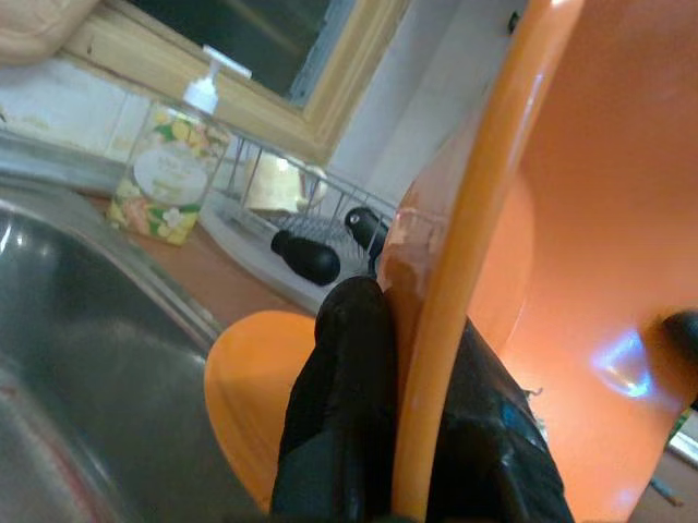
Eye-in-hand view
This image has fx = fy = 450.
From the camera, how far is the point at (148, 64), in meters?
approximately 0.466 m

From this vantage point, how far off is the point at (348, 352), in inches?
approximately 2.6 in

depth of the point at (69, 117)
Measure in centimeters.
approximately 42.3 cm

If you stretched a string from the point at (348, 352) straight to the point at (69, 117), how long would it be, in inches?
approximately 18.7 in

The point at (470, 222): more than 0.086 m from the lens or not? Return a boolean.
false

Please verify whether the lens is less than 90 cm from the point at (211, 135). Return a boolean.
true

